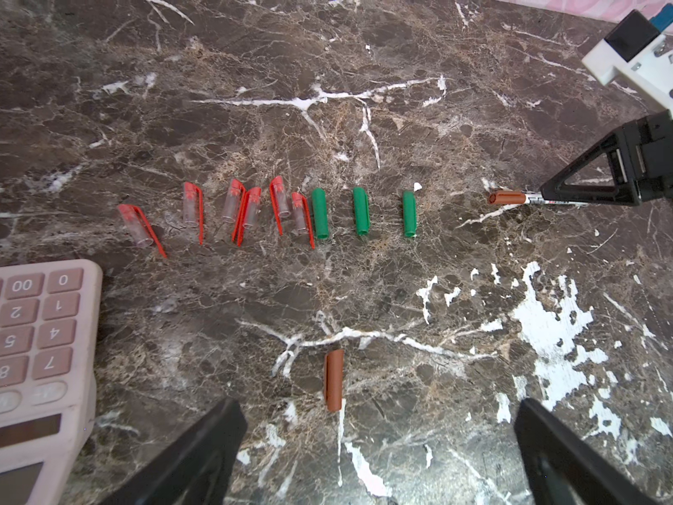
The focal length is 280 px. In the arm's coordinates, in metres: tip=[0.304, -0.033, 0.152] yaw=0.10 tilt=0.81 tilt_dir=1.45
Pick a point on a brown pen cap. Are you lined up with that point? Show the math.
Brown pen cap: at (335, 356)
Going straight down, the gripper lands at: (332, 379)
Offset right in the image ≈ 0.001 m
Offset up in the image ≈ 0.016 m
Image right, in the arm's axes = (cos(yaw), sin(yaw)) = (cos(0.10), sin(0.10)) = (0.995, 0.100)
Image up, in the arm's axes = (-sin(yaw), cos(yaw)) = (-0.100, 0.995)
Move = offset right · image right + offset up · image up = 0.001 · (0.995, 0.100) + 0.016 · (-0.100, 0.995) = (-0.001, 0.016) m
New position = tip + move = (0.304, -0.033) + (-0.001, 0.016) = (0.303, -0.017) m
Length of the move = √((-0.001)² + 0.016²) = 0.016 m
Lined up (within 0.02 m)? 0.016 < 0.02, so yes
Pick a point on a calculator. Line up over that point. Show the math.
Calculator: at (40, 299)
Going straight down, the gripper lands at: (332, 379)
Offset right in the image ≈ -0.195 m
Offset up in the image ≈ 0.052 m
Image right, in the arm's axes = (cos(yaw), sin(yaw)) = (cos(0.10), sin(0.10)) = (0.995, 0.100)
Image up, in the arm's axes = (-sin(yaw), cos(yaw)) = (-0.100, 0.995)
Move = offset right · image right + offset up · image up = -0.195 · (0.995, 0.100) + 0.052 · (-0.100, 0.995) = (-0.199, 0.032) m
New position = tip + move = (0.304, -0.033) + (-0.199, 0.032) = (0.105, -0.001) m
Length of the move = √((-0.199)² + 0.032²) = 0.202 m
Lined up before moving (within 0.02 m)? 0.202 ≥ 0.02, so no
